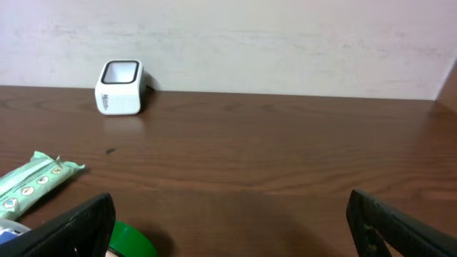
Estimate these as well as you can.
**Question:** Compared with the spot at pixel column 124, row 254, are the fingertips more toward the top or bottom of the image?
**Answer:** top

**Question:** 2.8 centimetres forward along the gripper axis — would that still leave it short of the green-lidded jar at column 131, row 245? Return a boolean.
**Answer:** true

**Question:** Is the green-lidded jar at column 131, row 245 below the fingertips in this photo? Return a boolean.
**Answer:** true

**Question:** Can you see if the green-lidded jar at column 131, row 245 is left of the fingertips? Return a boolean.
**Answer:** true

